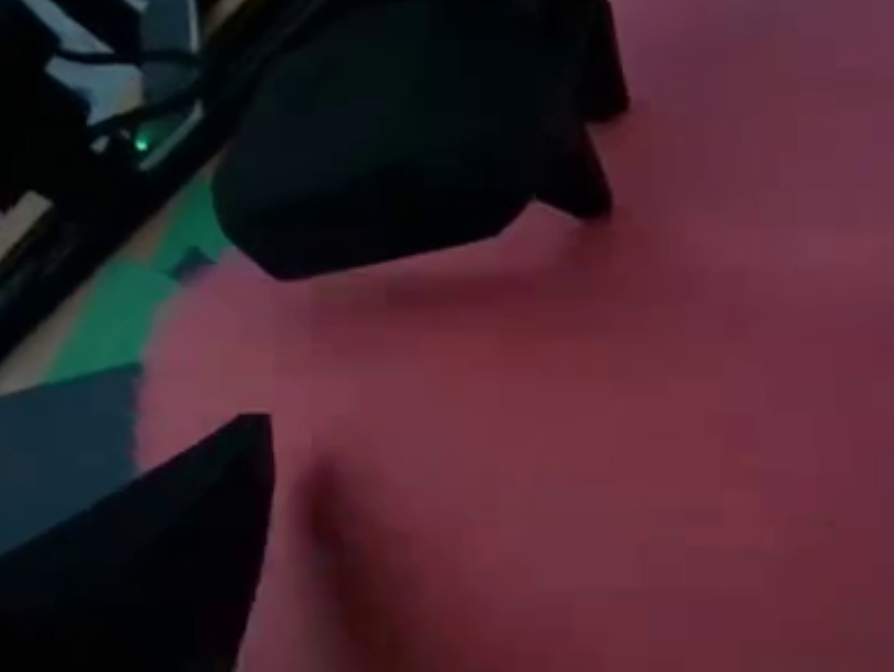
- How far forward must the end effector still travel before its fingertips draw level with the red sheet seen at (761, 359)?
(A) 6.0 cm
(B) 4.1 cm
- (A) 6.0 cm
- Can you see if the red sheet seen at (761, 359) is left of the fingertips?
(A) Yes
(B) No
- (B) No
